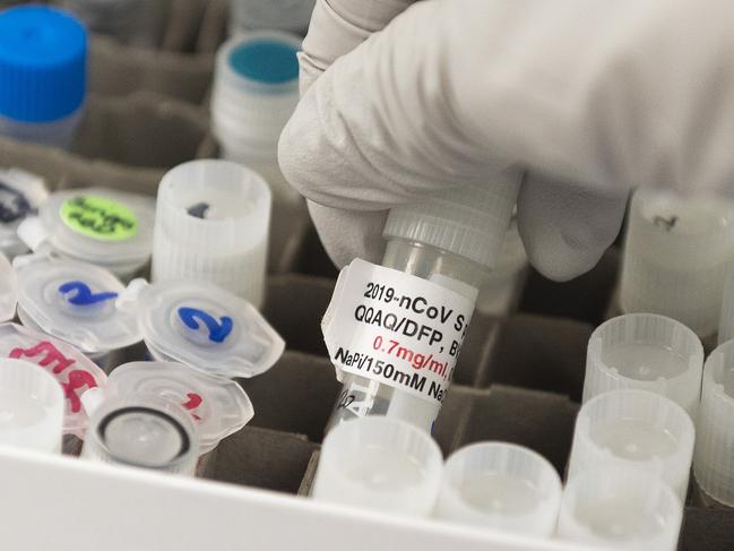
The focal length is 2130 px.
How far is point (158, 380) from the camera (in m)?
0.22
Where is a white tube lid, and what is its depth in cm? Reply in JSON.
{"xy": [203, 327], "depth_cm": 22.8}
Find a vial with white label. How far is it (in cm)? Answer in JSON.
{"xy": [417, 299], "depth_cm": 21.0}
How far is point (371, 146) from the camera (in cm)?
20.6
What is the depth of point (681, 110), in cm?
18.5
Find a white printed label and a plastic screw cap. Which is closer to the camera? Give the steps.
White printed label: at (396, 329), depth ≈ 21.1 cm
Plastic screw cap: at (213, 227), depth ≈ 23.3 cm
Compare the depths: 21.1 < 23.3
Closer to the camera: white printed label
